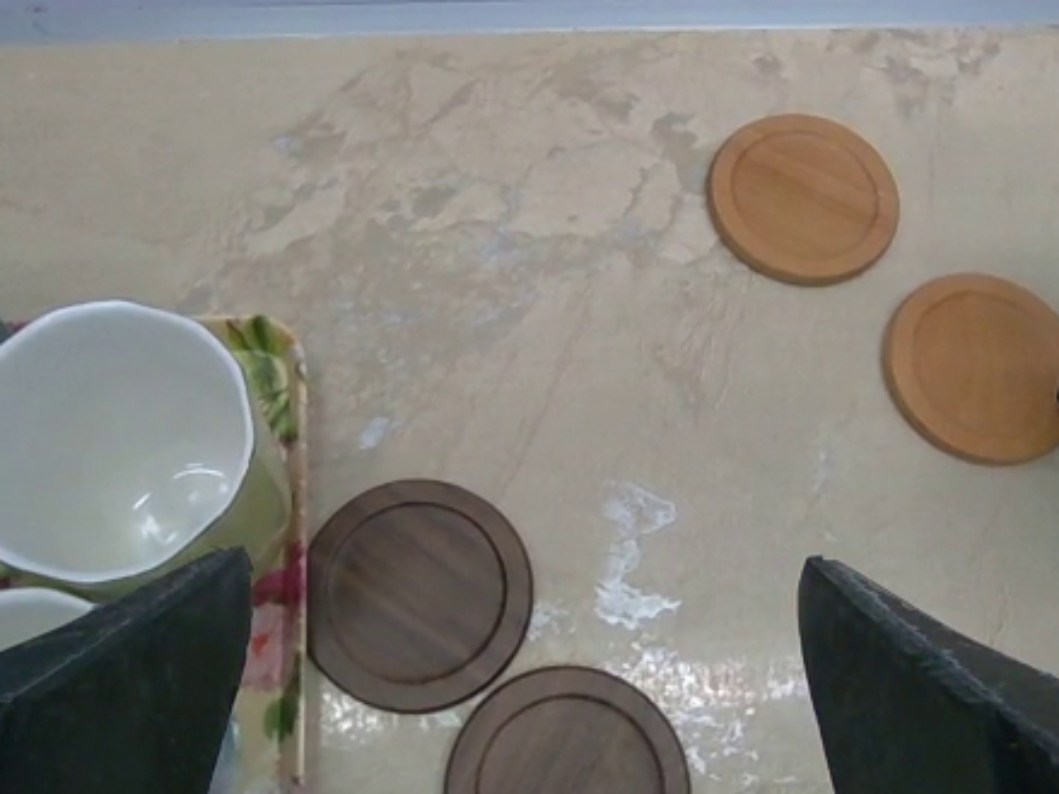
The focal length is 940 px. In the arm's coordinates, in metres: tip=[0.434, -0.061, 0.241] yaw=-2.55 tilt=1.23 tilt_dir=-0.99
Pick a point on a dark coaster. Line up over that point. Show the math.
Dark coaster: pixel (568, 771)
Spot straight below the gripper: (517, 710)
Gap right in the image: about 0.019 m
Gap up in the image: about -0.021 m
Image right, in the arm's axes = (cos(yaw), sin(yaw)) = (cos(-2.55), sin(-2.55)) = (-0.830, -0.558)
Image up, in the arm's axes = (-sin(yaw), cos(yaw)) = (0.558, -0.830)
Move = gap right * image right + gap up * image up = 0.019 * (-0.830, -0.558) + (-0.021) * (0.558, -0.830) = (-0.027, 0.007) m
New position = tip + move = (0.434, -0.061) + (-0.027, 0.007) = (0.407, -0.054) m
Length of the move = sqrt((-0.027)^2 + 0.007^2) = 0.028 m
Already lined up (within 0.02 m)? 0.028 >= 0.02, so no
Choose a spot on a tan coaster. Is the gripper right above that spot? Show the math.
Tan coaster: pixel (980, 353)
Spot straight below the gripper: (517, 710)
Gap right in the image: about 0.201 m
Gap up in the image: about 0.153 m
Image right, in the arm's axes = (cos(yaw), sin(yaw)) = (cos(-2.55), sin(-2.55)) = (-0.830, -0.558)
Image up, in the arm's axes = (-sin(yaw), cos(yaw)) = (0.558, -0.830)
Move = gap right * image right + gap up * image up = 0.201 * (-0.830, -0.558) + 0.153 * (0.558, -0.830) = (-0.081, -0.239) m
New position = tip + move = (0.434, -0.061) + (-0.081, -0.239) = (0.353, -0.300) m
Length of the move = sqrt((-0.081)^2 + (-0.239)^2) = 0.252 m
Lined up (within 0.02 m)? 0.252 >= 0.02, so no
